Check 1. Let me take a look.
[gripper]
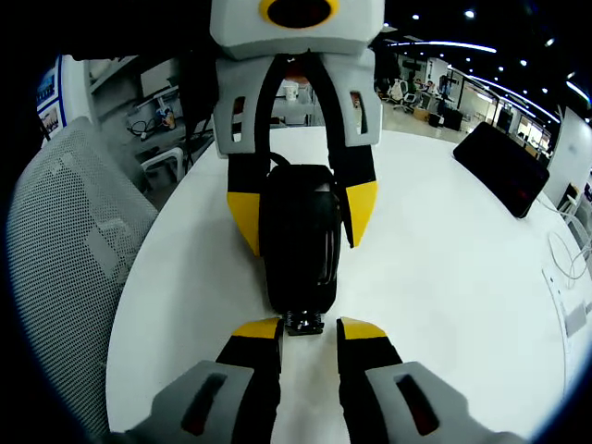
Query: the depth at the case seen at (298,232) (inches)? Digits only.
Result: 3.8
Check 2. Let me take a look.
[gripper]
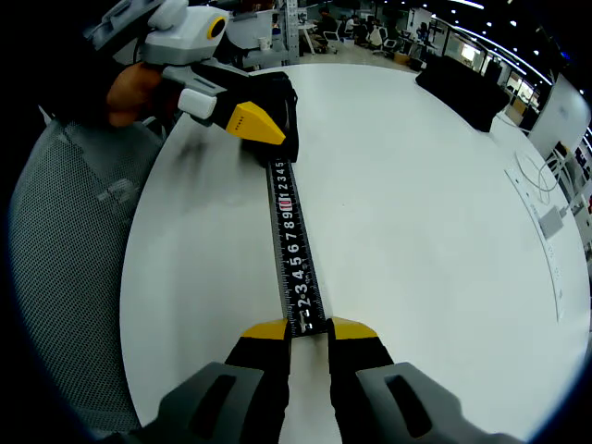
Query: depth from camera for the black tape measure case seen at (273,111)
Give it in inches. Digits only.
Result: 6.0
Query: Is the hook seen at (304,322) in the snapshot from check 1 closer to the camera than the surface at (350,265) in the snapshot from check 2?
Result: yep
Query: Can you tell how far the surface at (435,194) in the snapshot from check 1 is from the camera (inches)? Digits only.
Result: 9.2
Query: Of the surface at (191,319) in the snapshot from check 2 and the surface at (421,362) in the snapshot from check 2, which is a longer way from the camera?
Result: surface at (191,319) in the snapshot from check 2
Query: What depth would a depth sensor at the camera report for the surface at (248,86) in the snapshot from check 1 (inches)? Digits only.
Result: 3.3
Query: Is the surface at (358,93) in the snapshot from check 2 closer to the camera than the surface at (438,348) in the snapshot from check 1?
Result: nope
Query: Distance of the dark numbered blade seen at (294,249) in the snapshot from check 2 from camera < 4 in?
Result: nope
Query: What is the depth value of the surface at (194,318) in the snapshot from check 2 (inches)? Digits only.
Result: 4.9
